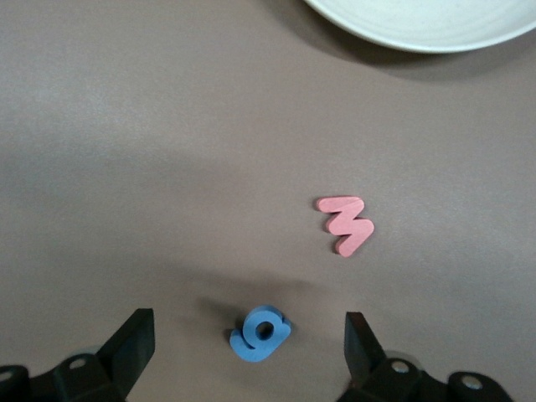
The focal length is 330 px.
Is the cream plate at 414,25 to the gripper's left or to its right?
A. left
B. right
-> B
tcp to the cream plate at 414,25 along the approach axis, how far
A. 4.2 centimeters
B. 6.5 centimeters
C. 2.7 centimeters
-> C
